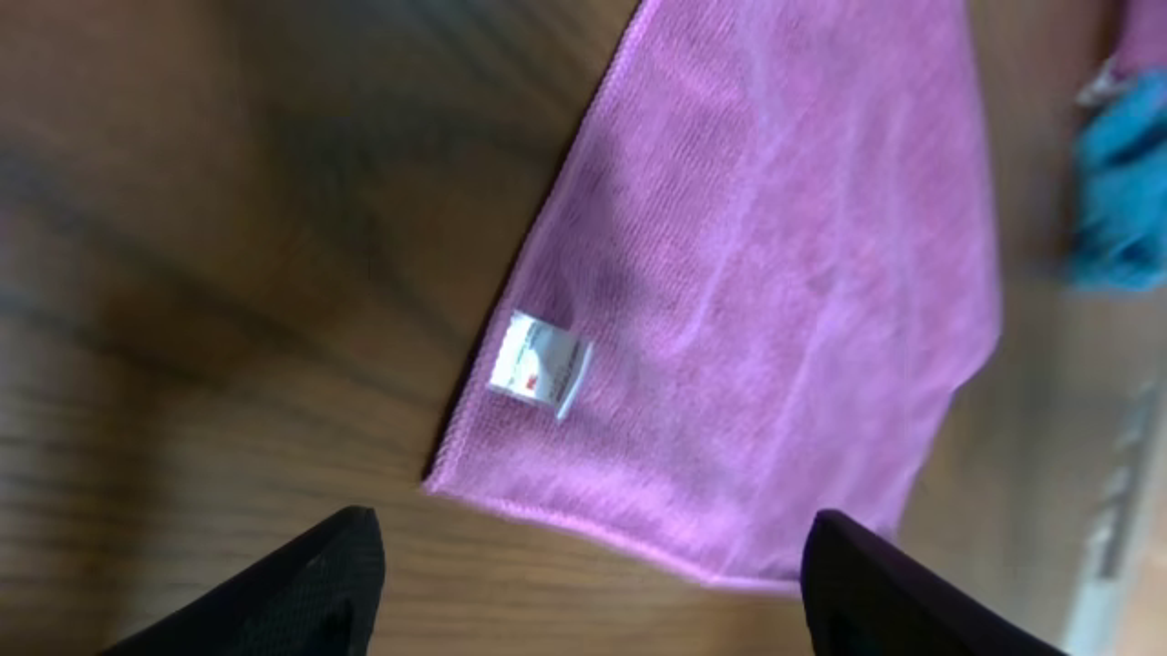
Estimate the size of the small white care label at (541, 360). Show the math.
True span: about 2.3 cm
Edges: (524, 399), (556, 328)
Apparent span = sqrt((556 - 524)^2 + (399 - 328)^2) = 78 px
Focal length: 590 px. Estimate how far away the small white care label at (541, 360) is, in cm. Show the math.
Distance = focal length * true span / apparent span = 590 * 2.3 / 78 = 17.4 cm
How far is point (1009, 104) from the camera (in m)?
0.355
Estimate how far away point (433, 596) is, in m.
0.166
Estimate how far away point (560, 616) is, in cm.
19.9
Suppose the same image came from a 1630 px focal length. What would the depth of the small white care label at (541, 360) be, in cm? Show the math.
Distance = focal length * true span / apparent span = 1630 * 2.3 / 78 = 48.1 cm
